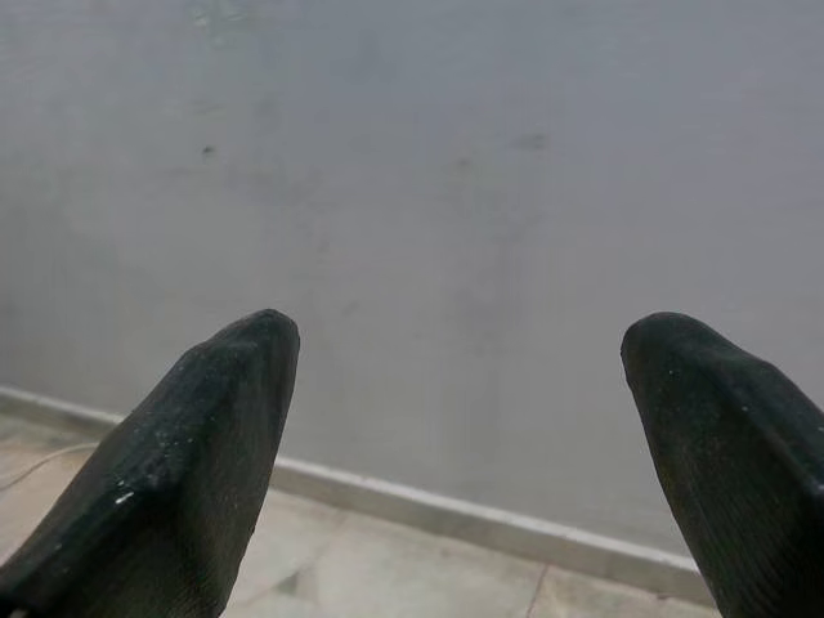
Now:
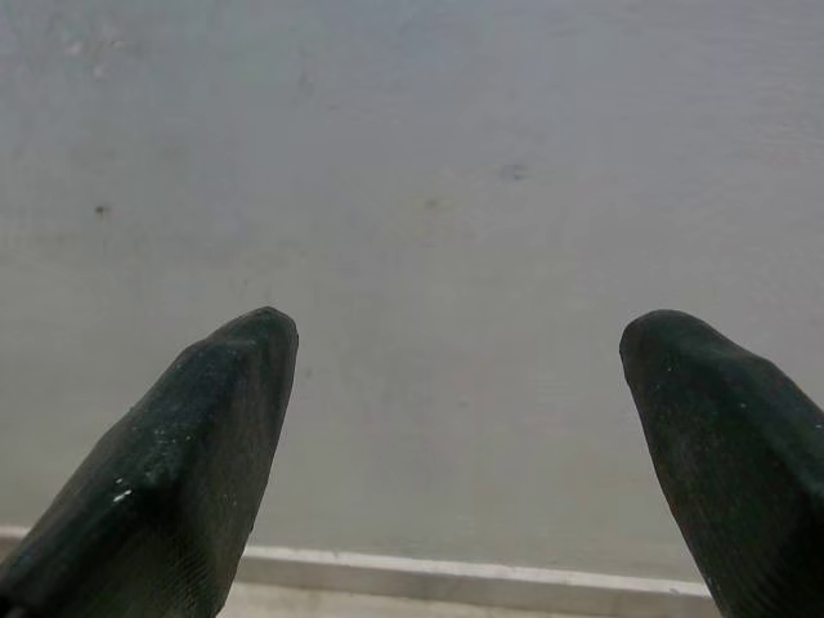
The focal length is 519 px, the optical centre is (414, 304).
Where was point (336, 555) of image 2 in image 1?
[363, 479]
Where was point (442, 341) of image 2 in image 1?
[463, 290]
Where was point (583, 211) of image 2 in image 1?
[590, 183]
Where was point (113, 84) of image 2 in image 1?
[222, 53]
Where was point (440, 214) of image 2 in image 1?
[467, 176]
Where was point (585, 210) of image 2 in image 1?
[591, 182]
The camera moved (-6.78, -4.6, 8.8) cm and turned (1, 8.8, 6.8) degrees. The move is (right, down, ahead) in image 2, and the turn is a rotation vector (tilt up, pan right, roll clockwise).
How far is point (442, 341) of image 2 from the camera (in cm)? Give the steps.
Same point in image 1: (463, 290)
Lens distortion: small
With the camera's turn undone = (463, 290) rotated by (-1, -8.8, -6.8) degrees = (382, 298)
Disparity in x = 382 − 442 = -60 px
Pixels from centre = 382 − 414 = -32 px
Depth = (focal length × move right − pixels from centre × move ahead) / disparity = (519 × (-6.78) − (-32) × 8.8) / (-60) = (-3518.82 − (-281.6)) / (-60) = -3237.22 / (-60) = 54.0 cm
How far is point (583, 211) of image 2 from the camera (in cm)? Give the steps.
Same point in image 1: (590, 183)
Lens distortion: small
With the camera's turn undone = (590, 183) rotated by (-1, -8.8, -6.8) degrees = (490, 182)
Disparity in x = 490 − 583 = -93 px
Pixels from centre = 490 − 414 = 76 px
Depth = (focal length × move right − pixels from centre × move ahead) / disparity = (519 × (-6.78) − 76 × 8.8) / (-93) = (-3518.82 − 668.8) / (-93) = -4187.62 / (-93) = 45.0 cm
